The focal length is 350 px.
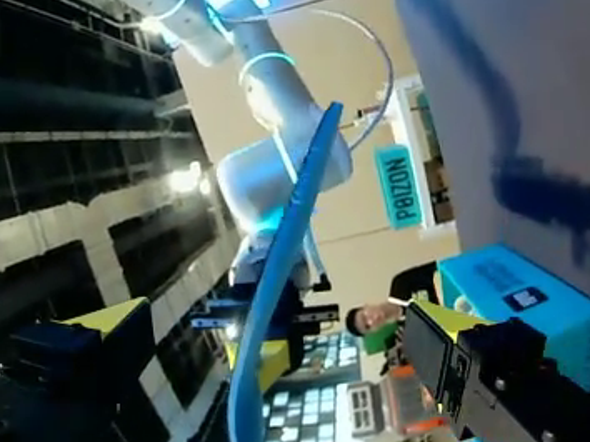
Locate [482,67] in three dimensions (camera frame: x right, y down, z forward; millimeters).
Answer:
(319, -244, 488)

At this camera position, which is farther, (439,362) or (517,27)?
(517,27)

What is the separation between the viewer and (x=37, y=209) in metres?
3.227

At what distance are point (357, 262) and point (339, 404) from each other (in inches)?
160.29

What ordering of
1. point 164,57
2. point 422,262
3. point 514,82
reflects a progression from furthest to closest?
point 164,57 > point 422,262 > point 514,82

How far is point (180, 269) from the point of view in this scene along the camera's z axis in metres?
5.576

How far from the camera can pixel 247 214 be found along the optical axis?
462mm

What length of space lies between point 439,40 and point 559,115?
409mm

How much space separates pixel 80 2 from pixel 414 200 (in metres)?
5.024

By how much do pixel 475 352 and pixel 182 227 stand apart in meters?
6.002

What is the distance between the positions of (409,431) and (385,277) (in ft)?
6.105

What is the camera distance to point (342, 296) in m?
2.654

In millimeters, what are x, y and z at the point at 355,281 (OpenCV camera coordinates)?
(455, 456, 2600)

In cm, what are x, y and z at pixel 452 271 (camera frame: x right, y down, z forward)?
(28.3, 9.7, 59.1)

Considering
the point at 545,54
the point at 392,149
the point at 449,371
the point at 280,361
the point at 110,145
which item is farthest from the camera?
the point at 110,145

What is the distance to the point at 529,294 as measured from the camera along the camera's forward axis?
1.334 feet

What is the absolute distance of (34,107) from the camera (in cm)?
314.5

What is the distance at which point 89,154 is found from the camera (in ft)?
13.097

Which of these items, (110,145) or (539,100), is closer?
(539,100)

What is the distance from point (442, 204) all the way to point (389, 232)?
71.2cm

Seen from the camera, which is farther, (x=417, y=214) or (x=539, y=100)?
(x=417, y=214)

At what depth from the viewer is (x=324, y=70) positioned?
1999 millimetres

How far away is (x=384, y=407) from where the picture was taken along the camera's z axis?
322.1cm
